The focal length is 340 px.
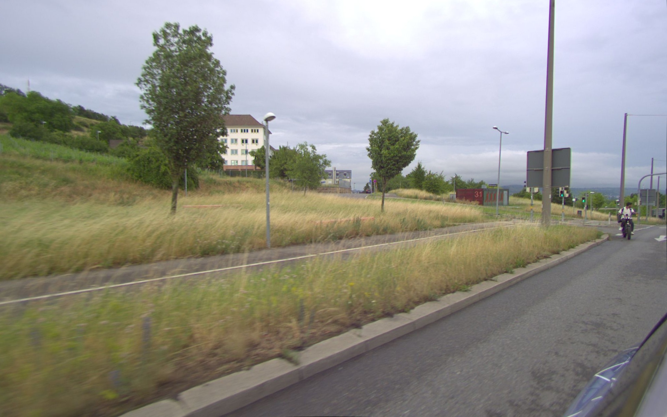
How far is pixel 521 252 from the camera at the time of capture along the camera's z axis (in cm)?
859

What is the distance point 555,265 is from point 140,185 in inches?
1371

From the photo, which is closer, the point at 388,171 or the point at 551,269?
the point at 551,269

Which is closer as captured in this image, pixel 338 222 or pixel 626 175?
pixel 338 222

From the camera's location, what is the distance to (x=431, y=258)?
7.91 meters

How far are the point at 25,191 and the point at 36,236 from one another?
2219 centimetres

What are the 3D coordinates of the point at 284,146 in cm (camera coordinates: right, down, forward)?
(-869, -1096, 6745)

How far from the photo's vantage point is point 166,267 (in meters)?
7.96

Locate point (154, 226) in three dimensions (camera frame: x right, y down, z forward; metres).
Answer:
(-5.02, 0.61, 9.92)

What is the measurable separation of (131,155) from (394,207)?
2780 centimetres

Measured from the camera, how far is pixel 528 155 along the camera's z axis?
1762 centimetres

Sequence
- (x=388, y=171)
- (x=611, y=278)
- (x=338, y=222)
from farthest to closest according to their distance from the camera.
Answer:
1. (x=388, y=171)
2. (x=338, y=222)
3. (x=611, y=278)

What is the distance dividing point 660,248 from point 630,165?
115 feet

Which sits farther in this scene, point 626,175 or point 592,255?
point 626,175

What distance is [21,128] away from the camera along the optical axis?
7904cm

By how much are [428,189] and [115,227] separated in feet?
214

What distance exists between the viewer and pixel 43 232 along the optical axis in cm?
831

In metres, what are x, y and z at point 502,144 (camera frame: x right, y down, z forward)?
(16.95, -5.65, 33.71)

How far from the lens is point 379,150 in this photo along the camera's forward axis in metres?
21.4

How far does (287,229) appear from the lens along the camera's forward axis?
1204 centimetres

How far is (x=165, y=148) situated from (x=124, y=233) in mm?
5267

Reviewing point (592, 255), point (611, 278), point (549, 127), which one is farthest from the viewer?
point (549, 127)

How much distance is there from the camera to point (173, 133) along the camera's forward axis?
1219cm
